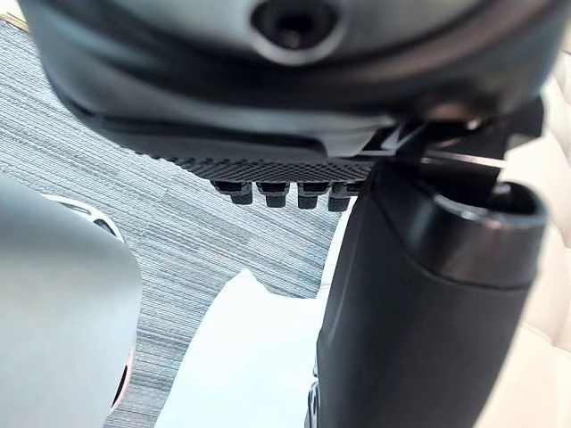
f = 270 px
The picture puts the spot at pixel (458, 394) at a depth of 54 millimeters.
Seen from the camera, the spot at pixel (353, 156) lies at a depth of 64 millimeters.
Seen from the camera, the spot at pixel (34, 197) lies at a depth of 145 millimeters.
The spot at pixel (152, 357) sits 570 millimeters from the camera.
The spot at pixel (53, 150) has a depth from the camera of 533 millimeters.
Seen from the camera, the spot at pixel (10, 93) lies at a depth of 509 millimeters.
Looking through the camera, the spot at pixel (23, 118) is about 517 millimeters away.
